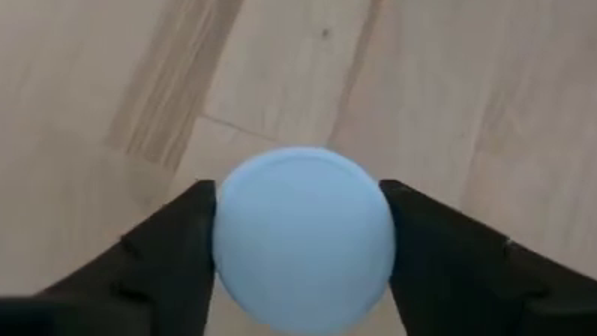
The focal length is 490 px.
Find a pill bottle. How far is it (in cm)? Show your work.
Position in the image: (302, 237)
Opposite edges: (304, 147), (304, 335)
Apparent size = 335 - 147 = 188 px
Actual size ≈ 3.5 cm
Depth = focal length * actual size / apparent size = 490 * 3.5 / 188 = 9.1 cm
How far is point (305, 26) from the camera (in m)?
0.175
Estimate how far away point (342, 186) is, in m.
0.095
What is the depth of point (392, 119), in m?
0.169
